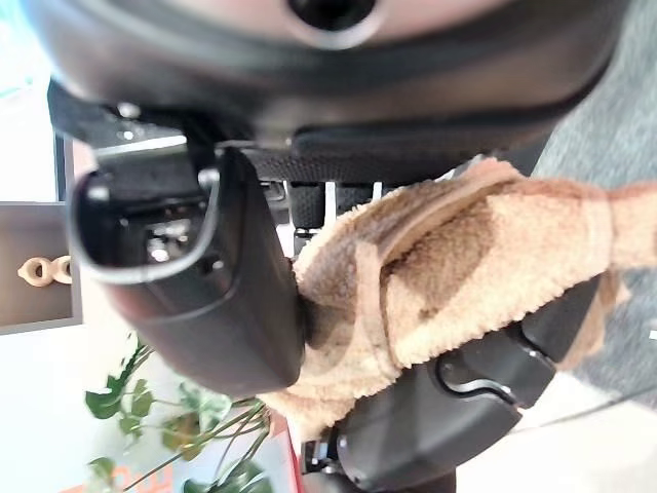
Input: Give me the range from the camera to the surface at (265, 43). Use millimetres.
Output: about 38 millimeters
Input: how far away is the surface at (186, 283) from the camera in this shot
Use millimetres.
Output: about 53 millimeters
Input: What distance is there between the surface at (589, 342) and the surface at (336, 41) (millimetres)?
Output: about 96 millimeters
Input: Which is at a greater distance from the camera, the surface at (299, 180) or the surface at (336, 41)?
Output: the surface at (299, 180)
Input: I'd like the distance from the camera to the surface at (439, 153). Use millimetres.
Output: about 64 millimeters
